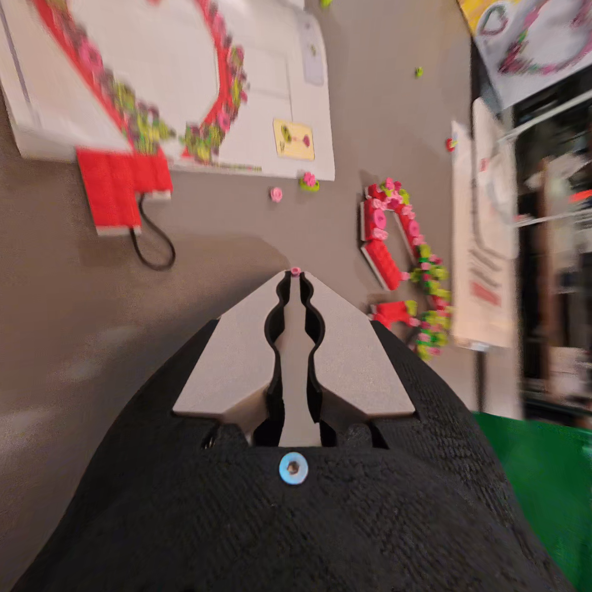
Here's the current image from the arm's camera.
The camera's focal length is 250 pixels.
From the camera's viewpoint, the farther of the instruction booklet at (179,80) and the partly built red heart wreath at (400,253) is the partly built red heart wreath.
Between the pink flower at (276,194) and the spot at pixel (37,296), the greater distance from the camera belongs to the pink flower at (276,194).
Relative to the camera, the spot at pixel (247,9) is deeper than the spot at pixel (464,491) by 9.8 cm.
The spot at pixel (129,275) appears at a camera distance of 11.3 cm.
